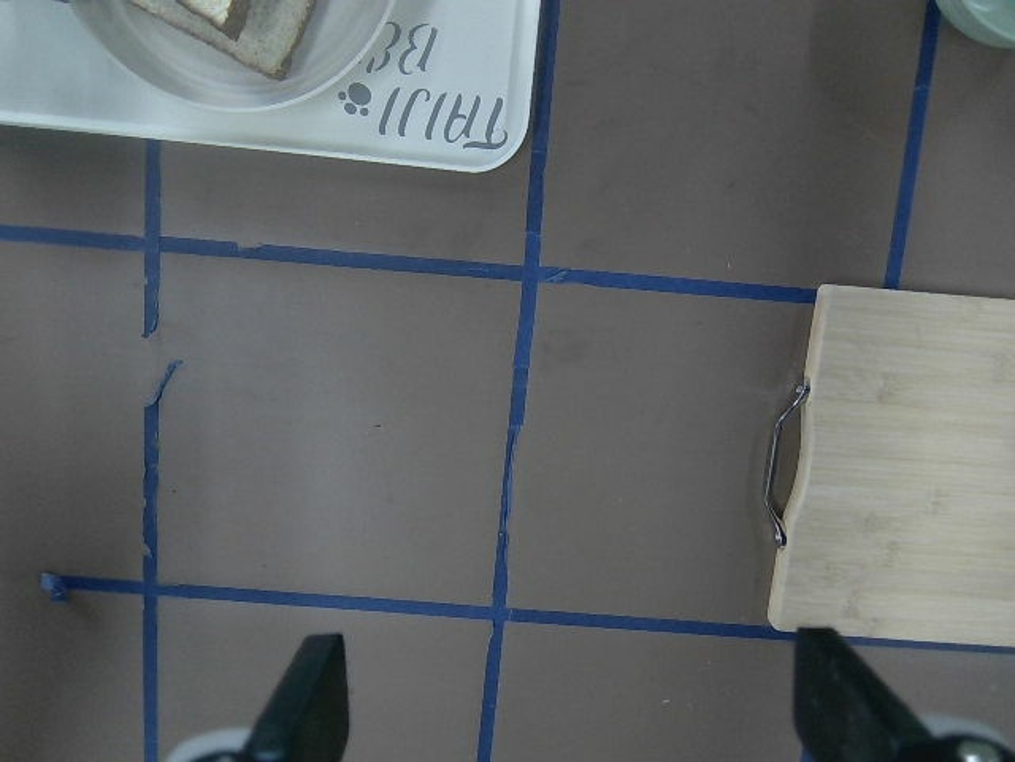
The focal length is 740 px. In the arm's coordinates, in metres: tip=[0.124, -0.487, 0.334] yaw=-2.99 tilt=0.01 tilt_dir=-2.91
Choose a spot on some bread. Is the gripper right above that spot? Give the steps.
Bread: pixel (265, 43)
Going straight down, the gripper lands at: (524, 413)
Offset right in the picture ≈ -0.145 m
Offset up in the picture ≈ 0.227 m
Picture right, in the arm's axes = (cos(yaw), sin(yaw)) = (cos(-2.99), sin(-2.99)) = (-0.989, -0.151)
Picture up, in the arm's axes = (-sin(yaw), cos(yaw)) = (0.151, -0.989)
Move = offset right × picture right + offset up × picture up = -0.145 × (-0.989, -0.151) + 0.227 × (0.151, -0.989) = (0.178, -0.203) m
Goal = tip + move = (0.124, -0.487) + (0.178, -0.203) = (0.302, -0.690) m
Distance to move = √(0.178² + (-0.203)²) = 0.270 m
Lined up (within 0.02 m)? 0.270 ≥ 0.02, so no
